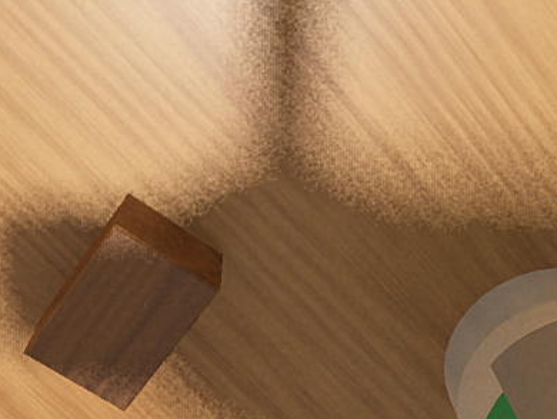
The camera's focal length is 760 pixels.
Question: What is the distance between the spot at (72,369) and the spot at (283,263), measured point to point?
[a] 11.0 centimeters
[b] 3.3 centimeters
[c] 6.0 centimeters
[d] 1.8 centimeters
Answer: c

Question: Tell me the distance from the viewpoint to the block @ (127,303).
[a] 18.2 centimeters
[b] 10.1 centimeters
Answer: a

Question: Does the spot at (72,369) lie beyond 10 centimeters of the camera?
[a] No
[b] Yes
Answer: b

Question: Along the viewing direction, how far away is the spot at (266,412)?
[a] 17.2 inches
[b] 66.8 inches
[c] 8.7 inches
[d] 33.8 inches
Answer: c

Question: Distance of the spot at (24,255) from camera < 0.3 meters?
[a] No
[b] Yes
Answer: b

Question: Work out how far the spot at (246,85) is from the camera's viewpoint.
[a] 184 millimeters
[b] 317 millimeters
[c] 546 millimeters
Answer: a

